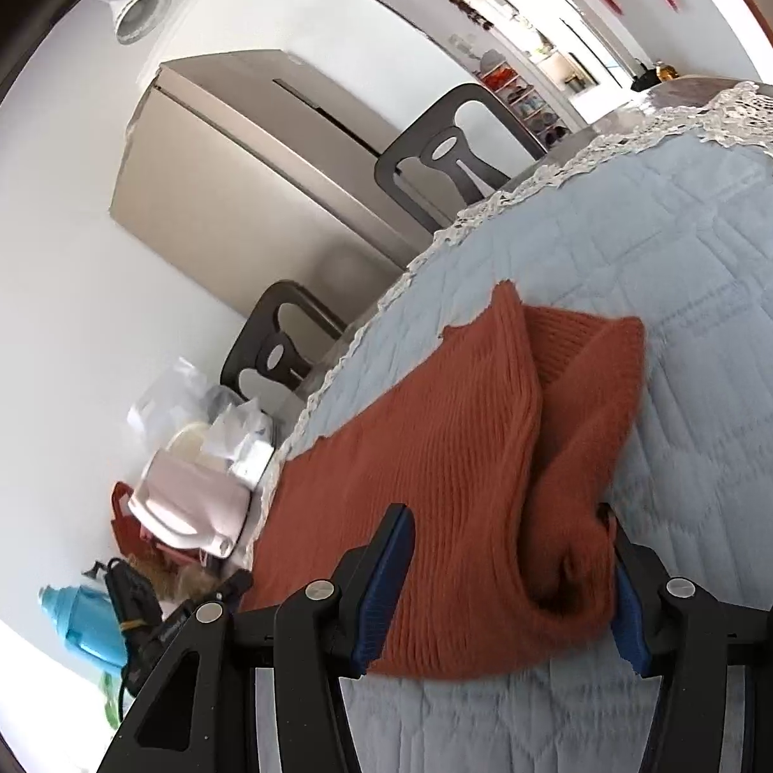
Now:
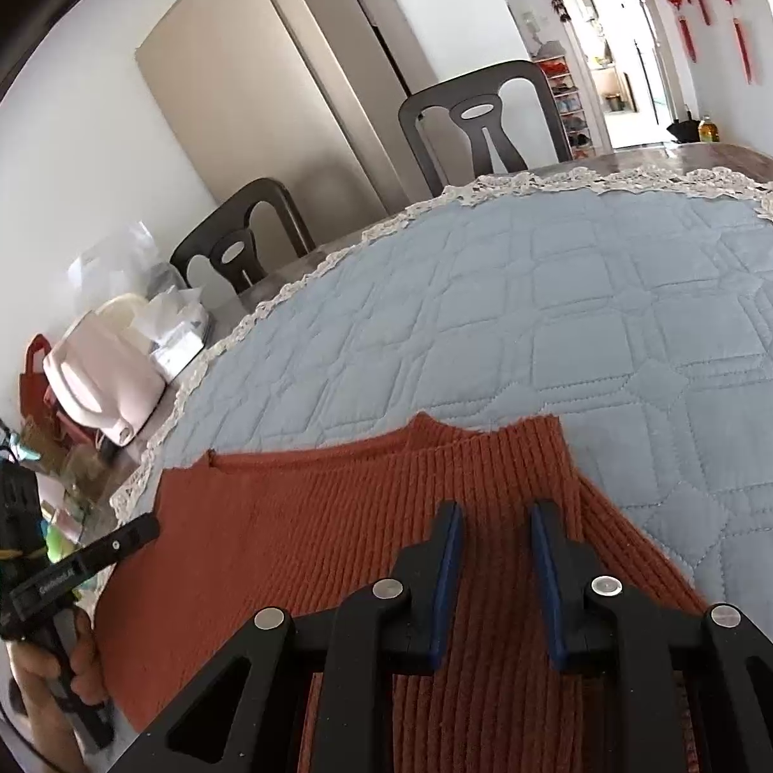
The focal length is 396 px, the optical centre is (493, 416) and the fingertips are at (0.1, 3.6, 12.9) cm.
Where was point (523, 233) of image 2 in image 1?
[502, 253]
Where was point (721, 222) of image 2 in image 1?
[669, 163]
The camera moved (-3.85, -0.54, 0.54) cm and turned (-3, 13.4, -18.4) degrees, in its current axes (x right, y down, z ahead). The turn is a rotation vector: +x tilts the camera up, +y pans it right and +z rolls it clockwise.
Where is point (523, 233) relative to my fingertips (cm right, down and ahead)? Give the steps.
In image 1: (502, 253)
Lens distortion: small
With the camera's turn undone = (502, 253) rotated by (3, -13.4, 18.4) degrees = (466, 224)
Parallax in x = 466 - 523 = -57 px
Pixels from centre = 466 - 493 = -27 px
Depth = (focal length * move right - pixels from centre * move ahead) / parallax = (396 * (-3.85) - (-27) * 0.54) / (-57) = (-1524.6 - (-14.58)) / (-57) = -1510.02 / (-57) = 26.5 cm
Right of the camera: about 2.1 cm
Down from the camera: about -13.3 cm
From the fingertips = (right, down, depth) - fingertips = (2.1, -13.3, 26.5) - (0.1, 3.6, 12.9) = (2.0, -16.9, 13.6) cm
Between the fingers? no
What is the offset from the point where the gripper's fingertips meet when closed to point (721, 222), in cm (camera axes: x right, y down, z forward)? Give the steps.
In image 1: (669, 163)
Lens distortion: large, but it mostly cancels out here
With the camera's turn undone = (669, 163) rotated by (3, -13.4, 18.4) degrees = (639, 209)
Parallax in x = 639 - 721 = -82 px
Pixels from centre = 639 - 493 = 146 px
Depth = (focal length * move right - pixels from centre * move ahead) / parallax = (396 * (-3.85) - 146 * 0.54) / (-82) = (-1524.6 - 78.84) / (-82) = -1603.44 / (-82) = 19.6 cm
Right of the camera: about 14.3 cm
Down from the camera: about -12.3 cm
From the fingertips = (right, down, depth) - fingertips = (14.3, -12.3, 19.6) - (0.1, 3.6, 12.9) = (14.2, -15.9, 6.7) cm
Between the fingers? no
